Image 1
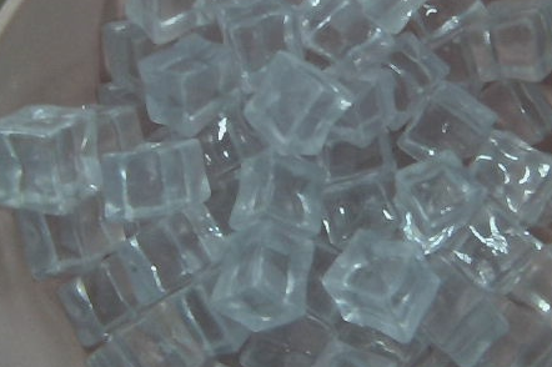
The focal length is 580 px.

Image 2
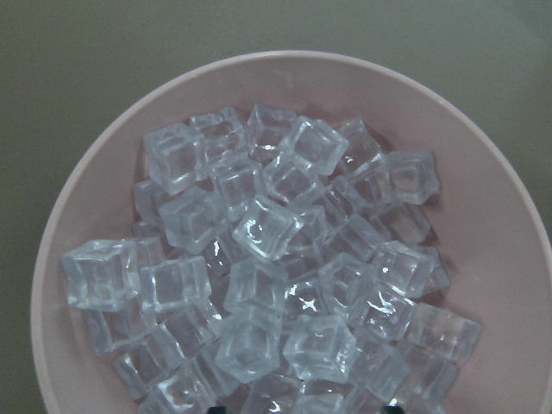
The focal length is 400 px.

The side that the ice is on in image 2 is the right.
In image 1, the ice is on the right.
